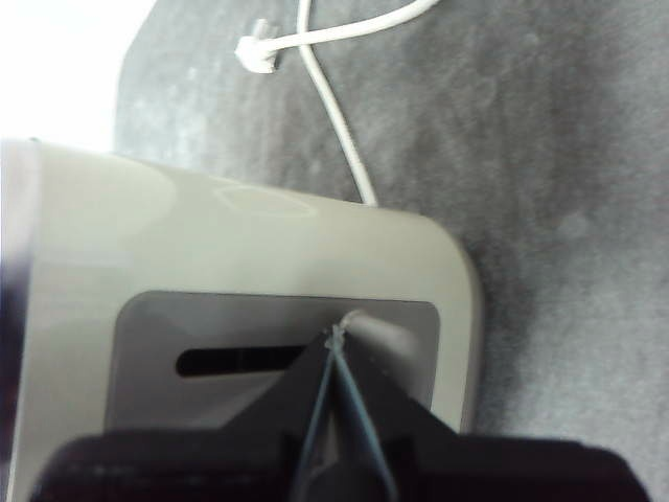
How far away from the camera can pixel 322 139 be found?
0.31 m

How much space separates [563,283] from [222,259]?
0.13 m

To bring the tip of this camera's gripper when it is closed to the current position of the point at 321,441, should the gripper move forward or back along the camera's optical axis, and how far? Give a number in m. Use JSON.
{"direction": "back", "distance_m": 0.033}

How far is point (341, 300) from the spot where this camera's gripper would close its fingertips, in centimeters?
1.3

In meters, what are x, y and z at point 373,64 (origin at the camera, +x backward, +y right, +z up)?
(-0.276, 0.018, 0.108)

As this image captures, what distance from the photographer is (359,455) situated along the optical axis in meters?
0.09

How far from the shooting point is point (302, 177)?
0.33 m

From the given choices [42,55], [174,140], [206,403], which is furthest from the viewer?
[42,55]

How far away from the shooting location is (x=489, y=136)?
0.21m

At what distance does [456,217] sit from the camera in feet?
0.72

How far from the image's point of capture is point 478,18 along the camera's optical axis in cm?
22.0

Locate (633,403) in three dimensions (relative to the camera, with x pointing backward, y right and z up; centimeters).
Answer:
(-15.6, 9.6, -5.1)

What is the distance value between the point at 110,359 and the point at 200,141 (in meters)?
0.42

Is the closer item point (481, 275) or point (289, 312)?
point (289, 312)

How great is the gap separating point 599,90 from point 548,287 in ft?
0.25

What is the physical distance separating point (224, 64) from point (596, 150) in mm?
379

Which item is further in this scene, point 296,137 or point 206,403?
point 296,137

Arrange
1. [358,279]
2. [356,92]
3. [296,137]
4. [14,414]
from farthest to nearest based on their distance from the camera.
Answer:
[296,137], [356,92], [358,279], [14,414]

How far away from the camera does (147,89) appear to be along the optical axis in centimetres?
66.4

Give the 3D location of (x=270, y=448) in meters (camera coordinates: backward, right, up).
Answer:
(-0.056, -0.009, -0.024)

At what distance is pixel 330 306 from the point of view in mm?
138

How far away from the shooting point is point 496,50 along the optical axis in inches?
8.31

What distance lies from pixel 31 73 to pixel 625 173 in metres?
0.97

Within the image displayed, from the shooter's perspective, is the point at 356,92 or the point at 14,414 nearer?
the point at 14,414

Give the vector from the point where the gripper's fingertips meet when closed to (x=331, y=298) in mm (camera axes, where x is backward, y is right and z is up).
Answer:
(-5, -3, 11)

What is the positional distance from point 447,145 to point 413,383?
0.12 metres

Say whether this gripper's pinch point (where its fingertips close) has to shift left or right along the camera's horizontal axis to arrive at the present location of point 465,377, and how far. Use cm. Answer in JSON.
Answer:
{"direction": "right", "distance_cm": 4.6}
